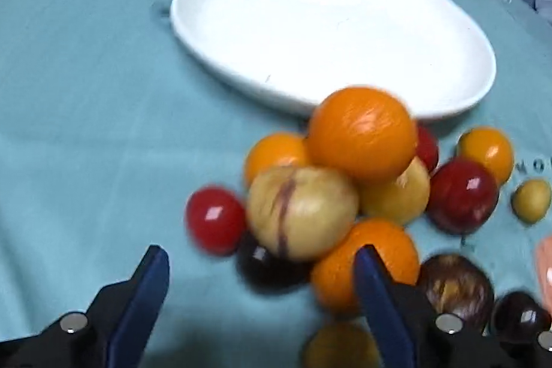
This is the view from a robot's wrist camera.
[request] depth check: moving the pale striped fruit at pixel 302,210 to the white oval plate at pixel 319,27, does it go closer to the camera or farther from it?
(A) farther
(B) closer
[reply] A
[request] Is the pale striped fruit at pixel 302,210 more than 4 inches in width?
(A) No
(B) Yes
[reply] A
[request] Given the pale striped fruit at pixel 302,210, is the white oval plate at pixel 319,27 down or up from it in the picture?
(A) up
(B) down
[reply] A
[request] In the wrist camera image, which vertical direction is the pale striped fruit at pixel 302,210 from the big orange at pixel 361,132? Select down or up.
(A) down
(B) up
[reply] A
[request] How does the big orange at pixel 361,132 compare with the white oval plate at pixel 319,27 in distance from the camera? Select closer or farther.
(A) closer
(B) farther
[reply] A
